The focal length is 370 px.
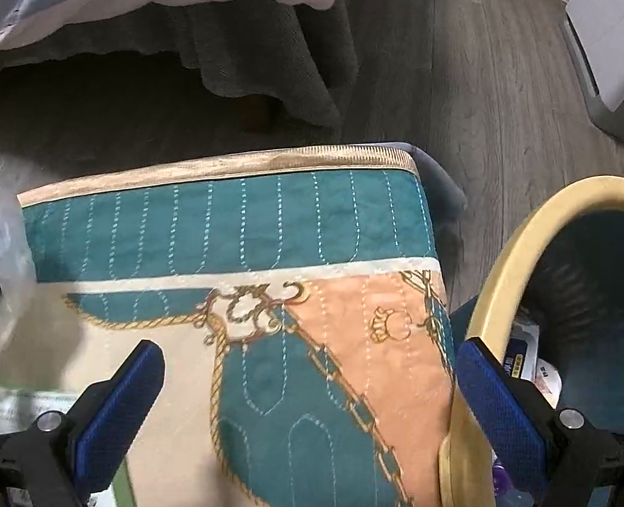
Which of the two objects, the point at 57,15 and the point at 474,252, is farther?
the point at 474,252

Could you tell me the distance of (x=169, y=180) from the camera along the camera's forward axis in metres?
0.194

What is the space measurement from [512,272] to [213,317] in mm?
140

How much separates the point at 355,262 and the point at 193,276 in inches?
3.18

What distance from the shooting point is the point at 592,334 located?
27.9cm

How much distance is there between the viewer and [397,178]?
190 millimetres

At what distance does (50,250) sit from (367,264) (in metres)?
0.187

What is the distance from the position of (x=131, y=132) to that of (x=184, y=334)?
0.445 metres

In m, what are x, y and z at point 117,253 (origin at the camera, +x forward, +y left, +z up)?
(0.181, 0.107, 0.000)

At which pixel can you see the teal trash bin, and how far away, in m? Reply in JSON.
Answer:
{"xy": [605, 331], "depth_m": 0.261}

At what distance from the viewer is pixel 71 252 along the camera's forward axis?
0.182 metres

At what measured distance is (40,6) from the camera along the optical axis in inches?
8.39

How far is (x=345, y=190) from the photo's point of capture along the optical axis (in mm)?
187

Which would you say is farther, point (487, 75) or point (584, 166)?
point (487, 75)

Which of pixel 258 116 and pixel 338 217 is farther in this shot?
pixel 258 116

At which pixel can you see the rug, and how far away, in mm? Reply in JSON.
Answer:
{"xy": [314, 331], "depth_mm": 167}

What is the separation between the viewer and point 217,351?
16.5cm

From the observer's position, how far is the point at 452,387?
0.155m

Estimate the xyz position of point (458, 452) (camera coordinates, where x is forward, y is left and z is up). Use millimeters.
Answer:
(122, -59, -80)
